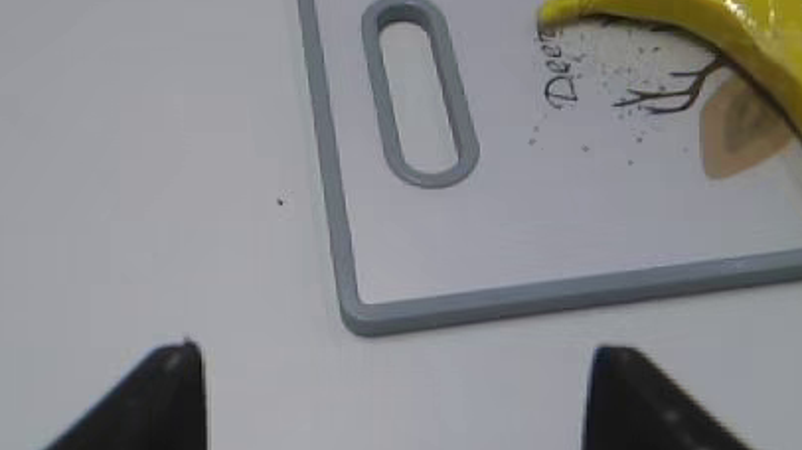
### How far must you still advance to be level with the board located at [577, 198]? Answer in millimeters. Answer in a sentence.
The fingertips would come level with the board located at [577, 198] after a forward move of 262 mm.

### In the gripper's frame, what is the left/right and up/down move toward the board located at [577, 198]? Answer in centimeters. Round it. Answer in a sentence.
The alignment correction needed for the board located at [577, 198] in the end effector's frame is 8 cm to the right and 8 cm down.

